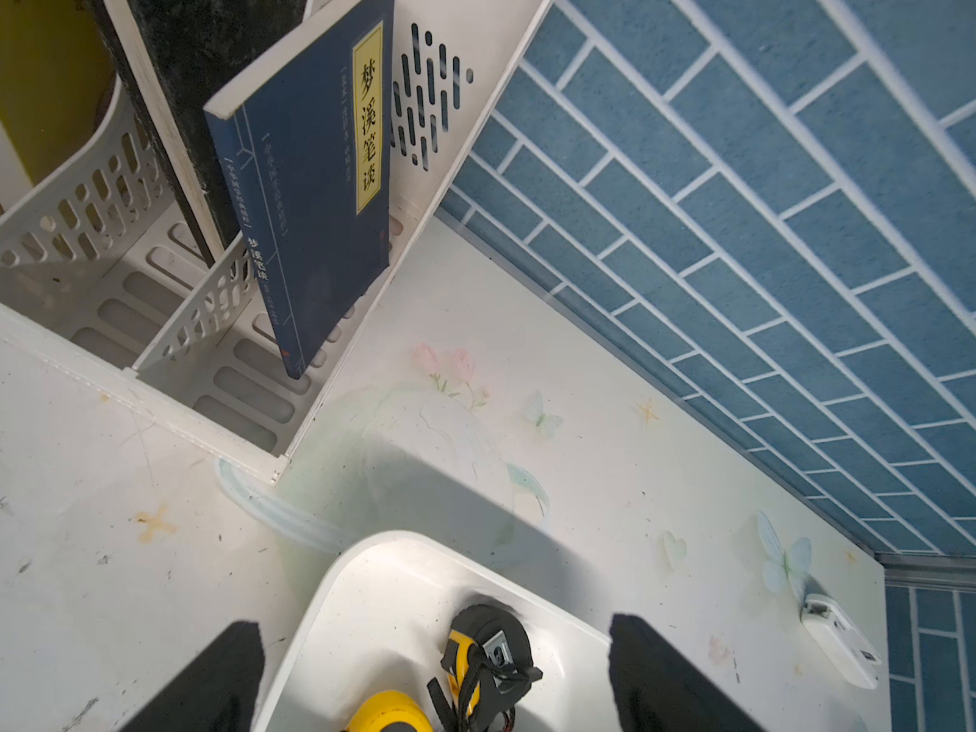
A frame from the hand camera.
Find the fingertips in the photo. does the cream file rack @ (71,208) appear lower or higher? In the photo, the cream file rack @ (71,208) appears higher than the fingertips.
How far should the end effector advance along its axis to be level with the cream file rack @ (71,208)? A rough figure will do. Ignoring sideways offset, the cream file rack @ (71,208) is ahead of the fingertips along the approach axis by 18 cm.
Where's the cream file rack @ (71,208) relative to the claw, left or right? In the photo, the cream file rack @ (71,208) is found to the left of the gripper.
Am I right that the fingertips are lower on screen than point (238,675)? No.
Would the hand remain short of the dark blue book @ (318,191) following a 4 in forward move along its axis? yes
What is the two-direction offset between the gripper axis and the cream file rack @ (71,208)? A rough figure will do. The in-plane displacement from the gripper axis to the cream file rack @ (71,208) amounts to 20 cm left and 7 cm up.
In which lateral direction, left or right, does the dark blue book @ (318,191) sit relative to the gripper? Compared with the jaws, the dark blue book @ (318,191) is off to the left.
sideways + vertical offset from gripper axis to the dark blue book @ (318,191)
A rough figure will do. The sideways and vertical offset from the gripper's axis to the dark blue book @ (318,191) is 6 cm left and 8 cm up.
